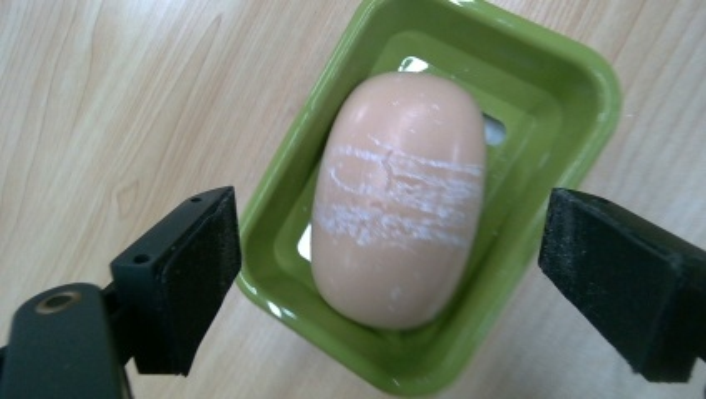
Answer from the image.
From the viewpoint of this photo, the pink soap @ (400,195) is 11.6cm away.
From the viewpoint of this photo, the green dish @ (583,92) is 11.3cm away.
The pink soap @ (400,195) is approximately 5.5cm in width.
